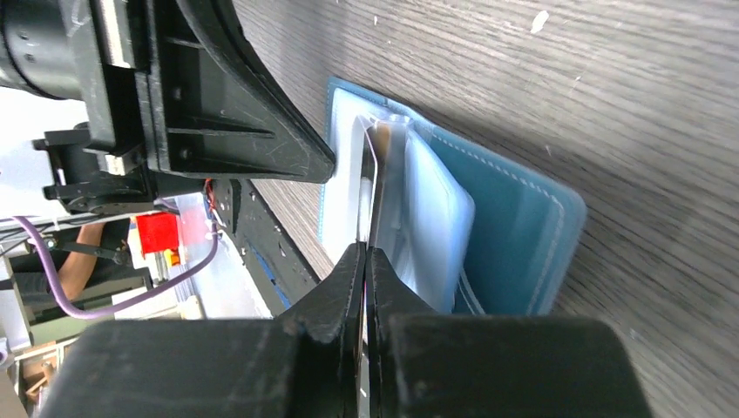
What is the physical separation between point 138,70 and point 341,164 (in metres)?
0.097

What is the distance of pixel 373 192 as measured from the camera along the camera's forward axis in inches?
5.83

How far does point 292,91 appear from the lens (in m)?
0.248

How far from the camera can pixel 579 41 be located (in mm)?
102

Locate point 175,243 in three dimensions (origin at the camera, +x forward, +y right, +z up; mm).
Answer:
(840, -439, -74)

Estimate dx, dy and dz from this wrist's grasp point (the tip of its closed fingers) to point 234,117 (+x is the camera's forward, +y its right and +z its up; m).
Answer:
(0.031, -0.063, 0.062)

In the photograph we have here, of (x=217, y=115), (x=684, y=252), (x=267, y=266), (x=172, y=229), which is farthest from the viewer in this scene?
(x=172, y=229)

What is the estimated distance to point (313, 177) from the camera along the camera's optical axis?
0.199 meters

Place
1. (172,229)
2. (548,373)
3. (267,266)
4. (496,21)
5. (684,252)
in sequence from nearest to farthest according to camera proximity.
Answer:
(548,373) < (684,252) < (496,21) < (267,266) < (172,229)

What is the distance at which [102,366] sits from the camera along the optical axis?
3.2cm

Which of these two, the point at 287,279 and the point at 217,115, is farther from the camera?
the point at 287,279

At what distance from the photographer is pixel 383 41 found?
0.165 meters

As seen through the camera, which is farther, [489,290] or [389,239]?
[389,239]

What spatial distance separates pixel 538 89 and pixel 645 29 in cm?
2.9

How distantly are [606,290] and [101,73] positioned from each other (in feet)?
0.635

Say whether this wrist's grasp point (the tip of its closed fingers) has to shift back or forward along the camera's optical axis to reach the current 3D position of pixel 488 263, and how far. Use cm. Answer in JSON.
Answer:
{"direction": "back", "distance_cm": 2.2}

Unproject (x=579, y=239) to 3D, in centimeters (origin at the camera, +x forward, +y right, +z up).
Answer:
(10.9, 6.0, -0.8)

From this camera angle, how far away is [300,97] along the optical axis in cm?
24.1

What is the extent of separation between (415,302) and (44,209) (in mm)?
397

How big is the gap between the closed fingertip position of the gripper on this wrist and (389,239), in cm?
1.3

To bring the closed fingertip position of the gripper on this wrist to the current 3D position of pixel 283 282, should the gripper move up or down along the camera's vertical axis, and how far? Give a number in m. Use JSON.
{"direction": "down", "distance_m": 0.047}

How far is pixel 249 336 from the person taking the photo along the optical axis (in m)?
0.033

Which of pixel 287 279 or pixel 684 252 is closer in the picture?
pixel 684 252

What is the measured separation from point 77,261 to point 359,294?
1549 mm

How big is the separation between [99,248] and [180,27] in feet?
4.577

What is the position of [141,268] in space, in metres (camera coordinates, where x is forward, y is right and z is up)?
(1.349, -0.830, -0.210)

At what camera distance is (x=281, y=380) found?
1.30 inches
